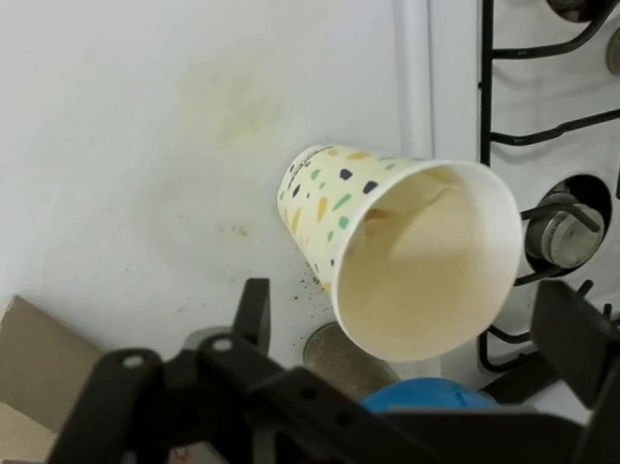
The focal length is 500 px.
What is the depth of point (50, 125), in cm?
22.8
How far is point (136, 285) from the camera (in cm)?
26.9
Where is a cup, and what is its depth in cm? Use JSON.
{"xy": [403, 222], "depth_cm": 26.8}
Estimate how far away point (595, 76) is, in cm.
40.0
